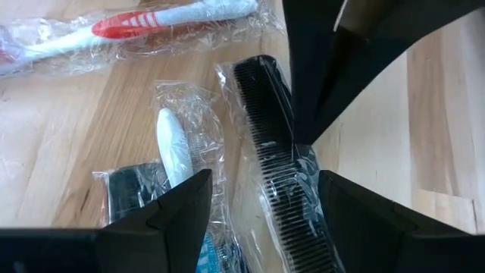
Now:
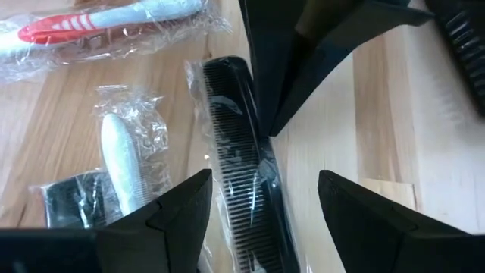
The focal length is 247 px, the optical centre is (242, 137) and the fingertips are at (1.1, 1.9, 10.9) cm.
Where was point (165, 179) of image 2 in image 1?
[221, 176]
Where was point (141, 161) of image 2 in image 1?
[194, 155]
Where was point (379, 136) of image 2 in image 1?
[434, 145]
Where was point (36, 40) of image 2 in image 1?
[108, 35]
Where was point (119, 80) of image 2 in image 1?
[177, 75]
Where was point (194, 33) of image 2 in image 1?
[249, 33]
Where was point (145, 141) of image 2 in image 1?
[198, 136]
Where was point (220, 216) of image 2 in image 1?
[265, 217]
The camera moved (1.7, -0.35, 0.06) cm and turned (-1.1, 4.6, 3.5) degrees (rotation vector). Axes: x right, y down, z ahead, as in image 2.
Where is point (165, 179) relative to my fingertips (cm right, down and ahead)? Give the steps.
In image 1: (221, 176)
Lens distortion: small
Without the rotation = (221, 176) rotated by (1.1, -4.6, -3.5) degrees = (203, 173)
Shift in x = 203 - 165 = 38 px
Pixels from centre = 203 - 242 = -39 px
Depth = (focal length * move right - pixels from centre * move ahead) / shift = (247 * 1.7 - (-39) * 0.06) / 38 = (419.9 - (-2.34)) / 38 = 422.24 / 38 = 11.1 cm
Right of the camera = (x - centre x) * depth / focal length = (165 - 242) * 11.1 / 247 = -3.5 cm
Down from the camera = (y - centre y) * depth / focal length = (179 - 137) * 11.1 / 247 = 1.9 cm
Offset = (right, down, depth) - fingertips = (-3.5, 1.9, 11.1) - (1.1, 1.9, 10.9) = (-4.6, 0.0, 0.2) cm
Between the fingers? maybe
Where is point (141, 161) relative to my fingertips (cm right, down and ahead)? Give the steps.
In image 1: (194, 155)
Lens distortion: small
Without the rotation = (194, 155) rotated by (1.1, -4.6, -3.5) degrees = (174, 154)
Shift in x = 174 - 141 = 33 px
Pixels from centre = 174 - 242 = -68 px
Depth = (focal length * move right - pixels from centre * move ahead) / shift = (247 * 1.7 - (-68) * 0.06) / 33 = (419.9 - (-4.08)) / 33 = 423.98 / 33 = 12.8 cm
Right of the camera = (x - centre x) * depth / focal length = (141 - 242) * 12.8 / 247 = -5.2 cm
Down from the camera = (y - centre y) * depth / focal length = (161 - 137) * 12.8 / 247 = 1.2 cm
Offset = (right, down, depth) - fingertips = (-5.2, 1.2, 12.8) - (1.1, 1.9, 10.9) = (-6.3, -0.7, 1.9) cm
Between the fingers? no
